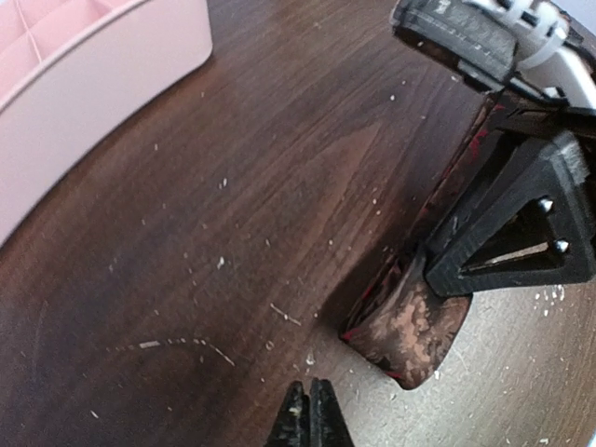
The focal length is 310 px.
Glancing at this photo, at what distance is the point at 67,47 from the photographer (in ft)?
0.365

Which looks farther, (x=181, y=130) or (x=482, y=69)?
(x=181, y=130)

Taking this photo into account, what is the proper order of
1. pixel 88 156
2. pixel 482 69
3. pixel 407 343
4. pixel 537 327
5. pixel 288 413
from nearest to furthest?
1. pixel 288 413
2. pixel 482 69
3. pixel 407 343
4. pixel 537 327
5. pixel 88 156

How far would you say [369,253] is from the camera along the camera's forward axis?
0.167 metres

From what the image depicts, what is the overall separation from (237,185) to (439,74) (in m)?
0.182

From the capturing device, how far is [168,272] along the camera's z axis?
6.32 inches

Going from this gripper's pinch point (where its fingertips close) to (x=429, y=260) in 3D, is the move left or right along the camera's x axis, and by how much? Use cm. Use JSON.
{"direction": "right", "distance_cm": 5.7}

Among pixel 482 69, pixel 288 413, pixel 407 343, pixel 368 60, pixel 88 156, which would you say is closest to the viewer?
pixel 288 413

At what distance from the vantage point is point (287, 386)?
144 millimetres

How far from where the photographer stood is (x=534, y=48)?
84 millimetres

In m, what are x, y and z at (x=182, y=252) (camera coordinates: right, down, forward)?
(-0.069, 0.011, 0.164)

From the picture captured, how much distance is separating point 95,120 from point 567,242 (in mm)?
267

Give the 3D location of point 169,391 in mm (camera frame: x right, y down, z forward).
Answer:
(-72, 84, 140)

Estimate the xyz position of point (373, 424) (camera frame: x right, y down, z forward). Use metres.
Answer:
(0.034, 0.099, 0.139)

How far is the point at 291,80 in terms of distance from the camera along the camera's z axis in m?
0.206

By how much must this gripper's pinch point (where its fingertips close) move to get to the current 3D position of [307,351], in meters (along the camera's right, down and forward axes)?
(-0.001, 0.008, 0.057)

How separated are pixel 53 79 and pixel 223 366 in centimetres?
18.2

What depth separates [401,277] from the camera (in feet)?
0.447

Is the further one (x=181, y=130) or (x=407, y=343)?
(x=181, y=130)

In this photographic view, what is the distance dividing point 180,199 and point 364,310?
12.1 cm

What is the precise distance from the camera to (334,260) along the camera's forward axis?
16.6cm

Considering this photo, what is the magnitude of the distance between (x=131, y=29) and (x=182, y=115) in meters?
0.071

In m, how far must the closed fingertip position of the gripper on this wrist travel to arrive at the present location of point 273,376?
0.059

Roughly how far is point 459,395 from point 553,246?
9.4cm

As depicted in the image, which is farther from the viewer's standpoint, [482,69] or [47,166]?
[47,166]

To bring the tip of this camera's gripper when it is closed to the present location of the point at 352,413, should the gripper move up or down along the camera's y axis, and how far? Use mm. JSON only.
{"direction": "down", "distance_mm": 40}

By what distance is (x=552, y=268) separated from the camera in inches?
4.19
